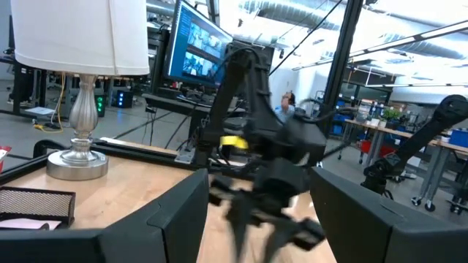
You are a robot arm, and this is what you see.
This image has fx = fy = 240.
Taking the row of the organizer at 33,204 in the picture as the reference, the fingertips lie above it.
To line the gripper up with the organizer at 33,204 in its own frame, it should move 32.8 centimetres to the left and 17.3 centimetres down.
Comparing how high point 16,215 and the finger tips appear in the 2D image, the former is lower.
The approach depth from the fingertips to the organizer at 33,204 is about 21.0 centimetres.
